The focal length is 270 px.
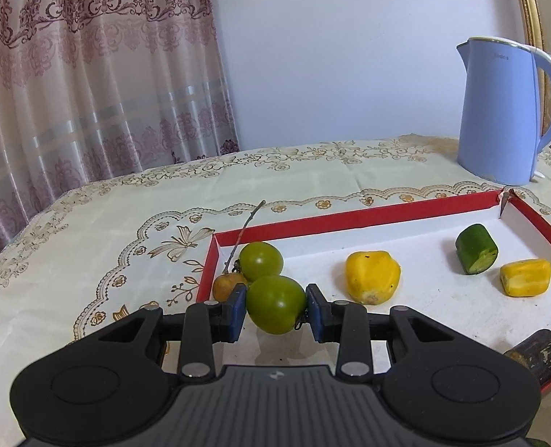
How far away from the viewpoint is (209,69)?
3.526 feet

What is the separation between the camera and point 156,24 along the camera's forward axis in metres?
0.795

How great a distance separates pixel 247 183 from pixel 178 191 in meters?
0.116

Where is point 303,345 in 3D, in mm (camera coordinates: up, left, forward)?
(-79, -18, 163)

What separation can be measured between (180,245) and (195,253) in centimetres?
2.9

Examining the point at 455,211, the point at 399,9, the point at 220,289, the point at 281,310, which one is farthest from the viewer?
the point at 399,9

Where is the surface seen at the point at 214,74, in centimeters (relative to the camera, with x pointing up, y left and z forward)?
(68.6, 28.1, 109.2)

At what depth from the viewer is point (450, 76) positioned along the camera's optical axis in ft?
2.521

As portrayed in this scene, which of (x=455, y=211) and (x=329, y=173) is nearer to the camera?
(x=455, y=211)

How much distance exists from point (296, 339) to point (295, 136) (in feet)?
3.612

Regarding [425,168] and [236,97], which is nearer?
[425,168]

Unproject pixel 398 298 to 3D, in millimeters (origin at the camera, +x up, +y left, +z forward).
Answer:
(-55, -91, 182)

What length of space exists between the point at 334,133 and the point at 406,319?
3.664 feet

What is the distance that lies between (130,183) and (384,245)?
496 millimetres

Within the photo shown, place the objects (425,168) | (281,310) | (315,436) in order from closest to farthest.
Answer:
(315,436)
(281,310)
(425,168)

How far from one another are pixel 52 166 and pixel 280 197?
2.494ft

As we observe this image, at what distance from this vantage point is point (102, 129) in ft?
2.456

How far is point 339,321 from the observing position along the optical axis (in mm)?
95

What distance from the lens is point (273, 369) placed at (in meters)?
0.061

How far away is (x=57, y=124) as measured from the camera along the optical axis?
58.2 centimetres

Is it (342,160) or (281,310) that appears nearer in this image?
(281,310)

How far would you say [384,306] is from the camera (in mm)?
178

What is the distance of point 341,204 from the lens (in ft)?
1.024
